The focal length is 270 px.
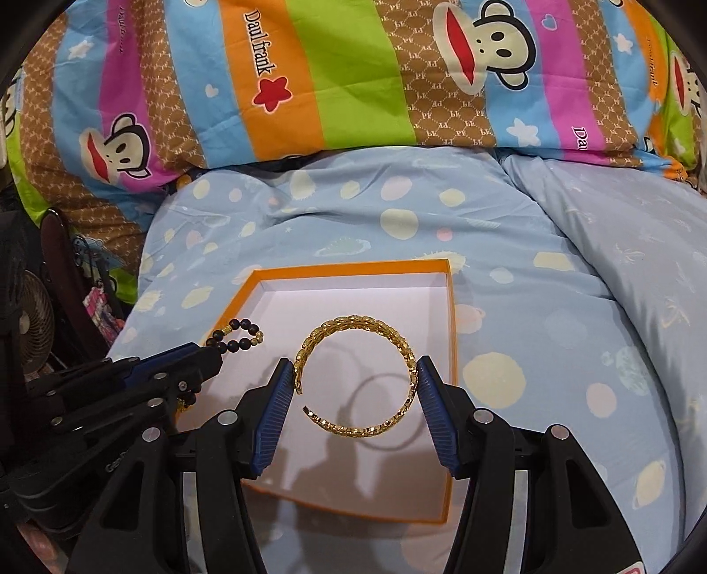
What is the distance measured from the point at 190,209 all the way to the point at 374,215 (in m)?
0.410

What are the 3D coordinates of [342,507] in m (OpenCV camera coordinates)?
(-0.008, 0.125, 0.128)

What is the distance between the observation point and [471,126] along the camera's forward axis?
0.372 metres

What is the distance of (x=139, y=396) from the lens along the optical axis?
7.8cm

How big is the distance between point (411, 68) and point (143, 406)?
0.490 m

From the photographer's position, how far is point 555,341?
175 millimetres

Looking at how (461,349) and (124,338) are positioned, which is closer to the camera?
(461,349)

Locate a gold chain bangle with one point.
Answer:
[354, 375]

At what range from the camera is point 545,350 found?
6.79 inches

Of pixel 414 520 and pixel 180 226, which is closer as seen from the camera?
pixel 414 520

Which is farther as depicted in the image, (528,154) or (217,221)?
(217,221)

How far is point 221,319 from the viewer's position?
0.793ft

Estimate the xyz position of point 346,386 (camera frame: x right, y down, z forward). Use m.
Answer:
(-0.006, 0.065, 0.194)

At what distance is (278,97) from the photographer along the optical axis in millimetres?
359

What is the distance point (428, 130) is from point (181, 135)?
477 millimetres

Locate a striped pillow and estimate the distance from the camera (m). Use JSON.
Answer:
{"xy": [354, 80], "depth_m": 0.343}

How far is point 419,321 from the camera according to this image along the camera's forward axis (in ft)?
0.740

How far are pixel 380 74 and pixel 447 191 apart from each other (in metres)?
0.228

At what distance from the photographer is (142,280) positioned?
1.572 feet
